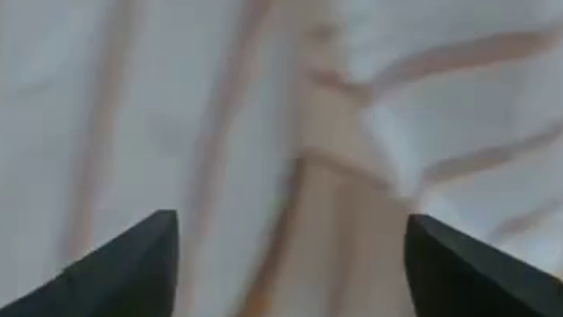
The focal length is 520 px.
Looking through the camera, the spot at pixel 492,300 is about 7.6 cm away.
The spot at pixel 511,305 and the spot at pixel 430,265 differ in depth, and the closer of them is the spot at pixel 511,305.
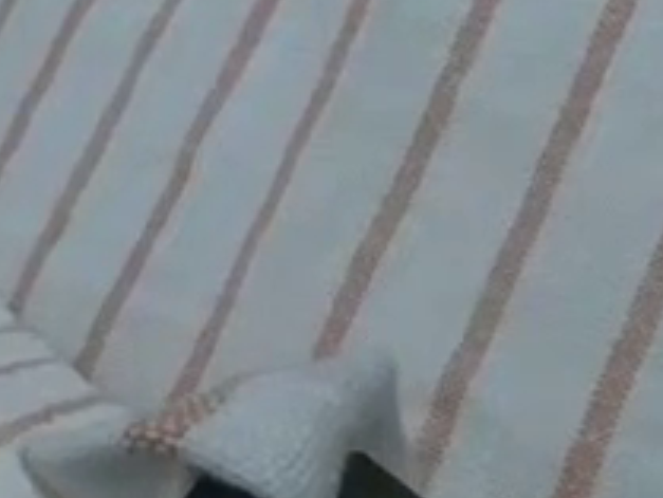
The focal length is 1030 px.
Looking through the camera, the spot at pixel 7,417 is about 25.5 cm away.
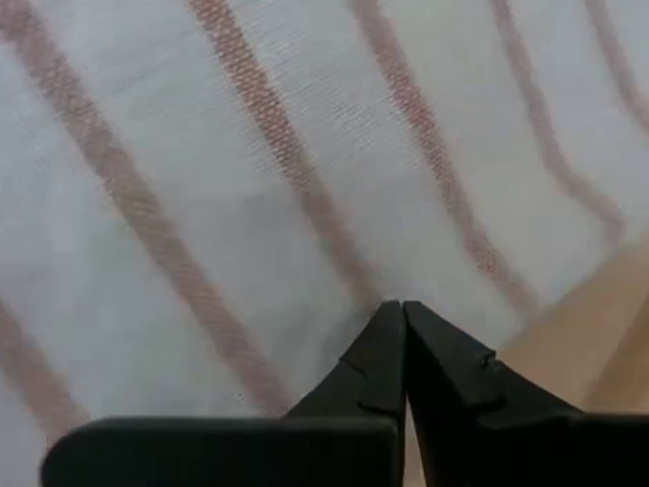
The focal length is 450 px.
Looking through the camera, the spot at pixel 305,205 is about 10.7 cm away.
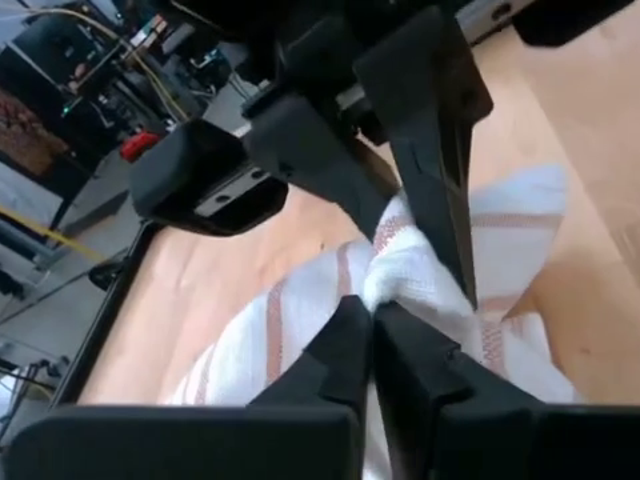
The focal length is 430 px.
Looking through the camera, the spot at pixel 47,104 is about 496.0 cm away.
